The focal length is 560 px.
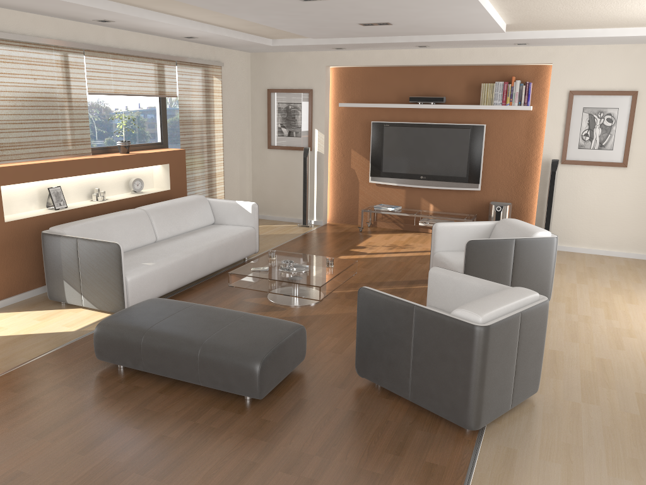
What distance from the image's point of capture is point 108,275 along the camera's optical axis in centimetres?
460

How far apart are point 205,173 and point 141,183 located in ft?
4.02

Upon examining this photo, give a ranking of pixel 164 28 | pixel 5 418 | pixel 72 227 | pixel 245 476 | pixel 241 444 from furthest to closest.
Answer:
pixel 164 28, pixel 72 227, pixel 5 418, pixel 241 444, pixel 245 476

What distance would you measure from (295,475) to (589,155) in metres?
5.77

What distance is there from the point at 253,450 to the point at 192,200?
3978 millimetres

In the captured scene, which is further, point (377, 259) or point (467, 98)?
point (467, 98)

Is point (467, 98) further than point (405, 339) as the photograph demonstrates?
Yes

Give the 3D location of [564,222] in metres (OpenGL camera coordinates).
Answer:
(3.08, 0.25, -7.14)

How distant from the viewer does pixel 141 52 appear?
6223 millimetres

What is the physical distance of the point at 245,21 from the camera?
5.77 metres

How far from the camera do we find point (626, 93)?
6550 millimetres

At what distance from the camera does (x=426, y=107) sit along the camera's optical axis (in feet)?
24.8

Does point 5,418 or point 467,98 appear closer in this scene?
point 5,418

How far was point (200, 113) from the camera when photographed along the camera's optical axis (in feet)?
24.2

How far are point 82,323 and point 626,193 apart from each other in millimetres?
6194

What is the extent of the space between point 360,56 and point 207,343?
5.49 m

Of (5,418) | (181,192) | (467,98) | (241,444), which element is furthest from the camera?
(467,98)

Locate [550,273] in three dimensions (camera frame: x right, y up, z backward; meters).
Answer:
(2.05, -0.28, -5.05)

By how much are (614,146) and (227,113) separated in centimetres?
507

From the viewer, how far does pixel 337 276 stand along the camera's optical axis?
4997 millimetres

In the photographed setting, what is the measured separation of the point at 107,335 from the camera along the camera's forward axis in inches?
145

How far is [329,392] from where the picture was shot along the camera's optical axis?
3535mm

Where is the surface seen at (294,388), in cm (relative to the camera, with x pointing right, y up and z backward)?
(-18, -93, -358)
